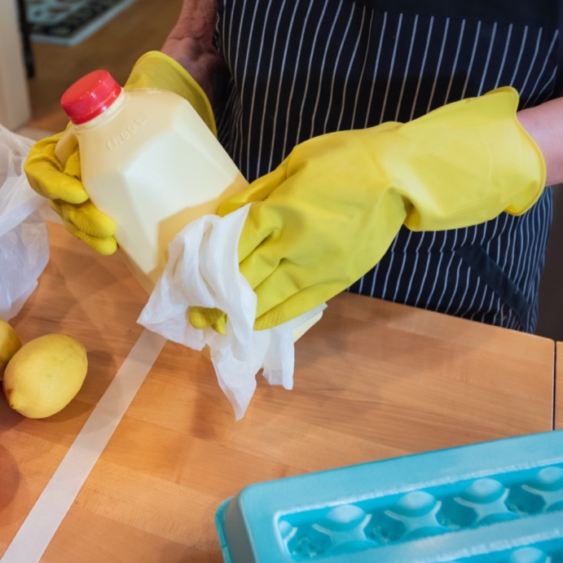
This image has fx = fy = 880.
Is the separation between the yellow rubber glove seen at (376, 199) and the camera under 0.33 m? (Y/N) N.
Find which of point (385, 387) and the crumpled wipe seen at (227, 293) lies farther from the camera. point (385, 387)
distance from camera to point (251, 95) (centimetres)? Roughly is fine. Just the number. 87
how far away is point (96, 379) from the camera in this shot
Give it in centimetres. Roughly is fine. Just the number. 73
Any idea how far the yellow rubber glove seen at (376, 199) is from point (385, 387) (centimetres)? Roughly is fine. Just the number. 18
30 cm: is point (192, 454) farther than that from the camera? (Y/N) Y.
